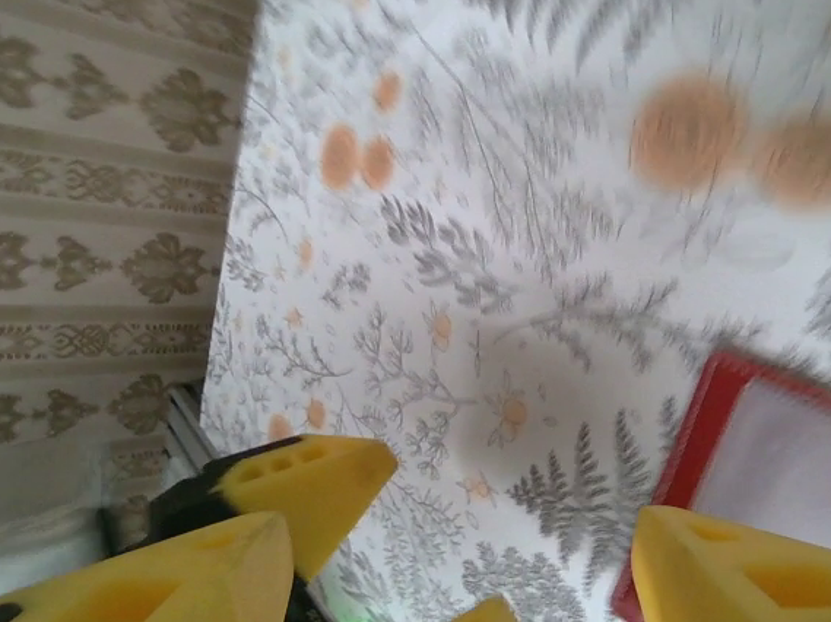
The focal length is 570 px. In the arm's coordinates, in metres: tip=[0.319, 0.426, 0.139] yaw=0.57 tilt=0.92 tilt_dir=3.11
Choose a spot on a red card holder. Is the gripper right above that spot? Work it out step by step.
Red card holder: pixel (777, 453)
Where the gripper would land: (753, 432)
Gap right in the picture ~ 0.006 m
Gap up in the picture ~ -0.007 m
Picture right, in the arm's axes = (cos(yaw), sin(yaw)) = (cos(0.57), sin(0.57)) = (0.842, 0.540)
Picture up, in the arm's axes = (-sin(yaw), cos(yaw)) = (-0.540, 0.842)
Move = gap right * picture right + gap up * picture up = 0.006 * (0.842, 0.540) + (-0.007) * (-0.540, 0.842) = (0.009, -0.003) m
Goal = tip + move = (0.319, 0.426) + (0.009, -0.003) = (0.328, 0.423) m
Distance to move = sqrt(0.009**2 + (-0.003)**2) = 0.009 m
Lined up (within 0.02 m)? 0.009 < 0.02, so yes
